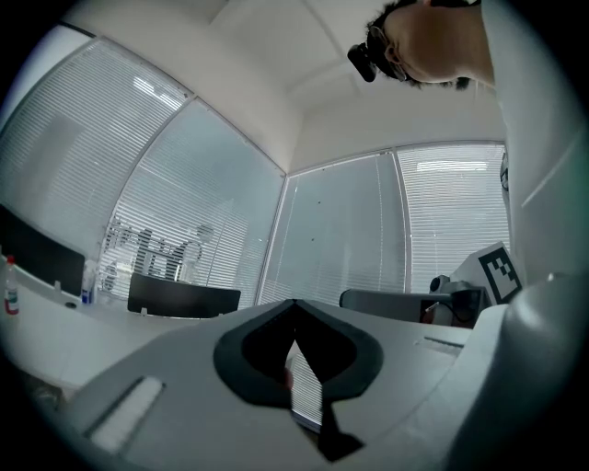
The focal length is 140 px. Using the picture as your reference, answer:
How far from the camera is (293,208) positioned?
141.7cm

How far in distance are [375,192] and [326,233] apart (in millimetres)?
518

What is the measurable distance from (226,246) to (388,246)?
3.906 ft

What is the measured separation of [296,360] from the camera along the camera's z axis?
0.81 metres

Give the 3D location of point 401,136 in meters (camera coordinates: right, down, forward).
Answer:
(1.008, -0.931, 0.966)

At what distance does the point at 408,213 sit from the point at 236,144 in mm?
1502

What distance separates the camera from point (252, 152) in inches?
48.43

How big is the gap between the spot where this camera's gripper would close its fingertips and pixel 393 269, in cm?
91.4

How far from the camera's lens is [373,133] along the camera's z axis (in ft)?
3.79

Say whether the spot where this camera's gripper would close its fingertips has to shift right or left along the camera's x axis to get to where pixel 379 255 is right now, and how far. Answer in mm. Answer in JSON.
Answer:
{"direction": "right", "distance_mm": 553}

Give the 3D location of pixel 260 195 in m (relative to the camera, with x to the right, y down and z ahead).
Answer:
(-0.347, -0.384, 1.329)

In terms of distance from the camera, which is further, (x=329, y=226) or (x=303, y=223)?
(x=303, y=223)

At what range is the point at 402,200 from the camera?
849 millimetres

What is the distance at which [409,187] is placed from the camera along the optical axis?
84.3 centimetres

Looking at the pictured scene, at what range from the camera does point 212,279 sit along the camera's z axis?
924mm

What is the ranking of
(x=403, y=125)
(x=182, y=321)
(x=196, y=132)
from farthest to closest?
(x=403, y=125) > (x=196, y=132) > (x=182, y=321)

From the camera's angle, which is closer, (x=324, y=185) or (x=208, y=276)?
(x=208, y=276)

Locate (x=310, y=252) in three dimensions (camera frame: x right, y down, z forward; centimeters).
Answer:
(12.3, 15.4, 114.0)

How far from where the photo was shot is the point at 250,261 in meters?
1.22

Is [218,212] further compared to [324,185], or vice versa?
[324,185]

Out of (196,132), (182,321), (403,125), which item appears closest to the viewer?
(182,321)

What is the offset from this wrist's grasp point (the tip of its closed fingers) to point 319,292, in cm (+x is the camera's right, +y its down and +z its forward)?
(17.2, 39.0, 87.6)

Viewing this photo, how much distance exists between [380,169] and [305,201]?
0.75m

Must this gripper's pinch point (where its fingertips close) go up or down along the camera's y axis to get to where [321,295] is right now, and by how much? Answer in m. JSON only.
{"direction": "down", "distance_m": 0.406}

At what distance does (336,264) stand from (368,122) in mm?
1617

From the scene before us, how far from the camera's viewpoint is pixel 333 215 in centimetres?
113.0

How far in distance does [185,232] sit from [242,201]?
1.751ft
